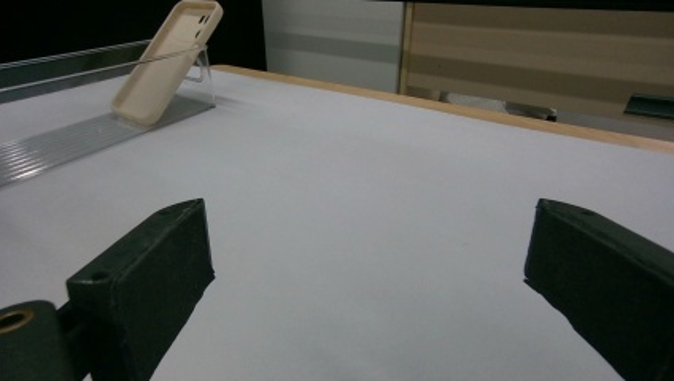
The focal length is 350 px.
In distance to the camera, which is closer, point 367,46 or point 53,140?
point 53,140

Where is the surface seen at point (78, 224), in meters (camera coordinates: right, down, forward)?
(-0.182, 0.024, 0.242)

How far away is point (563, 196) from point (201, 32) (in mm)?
405

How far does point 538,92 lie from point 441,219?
1303 millimetres

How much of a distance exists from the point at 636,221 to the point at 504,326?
5.82 inches

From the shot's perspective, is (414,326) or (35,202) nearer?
(414,326)

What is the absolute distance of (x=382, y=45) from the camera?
146.9cm

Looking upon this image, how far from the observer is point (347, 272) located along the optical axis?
0.669ft

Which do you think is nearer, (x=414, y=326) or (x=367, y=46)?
(x=414, y=326)

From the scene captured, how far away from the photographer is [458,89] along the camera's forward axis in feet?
4.71

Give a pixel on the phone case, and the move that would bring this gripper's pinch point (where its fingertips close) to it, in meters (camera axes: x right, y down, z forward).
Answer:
(166, 62), offset (-0.195, -0.146, 0.263)

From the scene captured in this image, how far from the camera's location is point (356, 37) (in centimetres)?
151.3

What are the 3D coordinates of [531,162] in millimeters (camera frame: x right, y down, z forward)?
(176, -25, 310)

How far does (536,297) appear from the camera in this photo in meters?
0.19

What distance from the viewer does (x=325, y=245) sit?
0.22m

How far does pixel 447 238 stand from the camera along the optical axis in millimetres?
227

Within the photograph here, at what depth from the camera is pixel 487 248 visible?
0.22 m

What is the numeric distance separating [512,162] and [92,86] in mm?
404
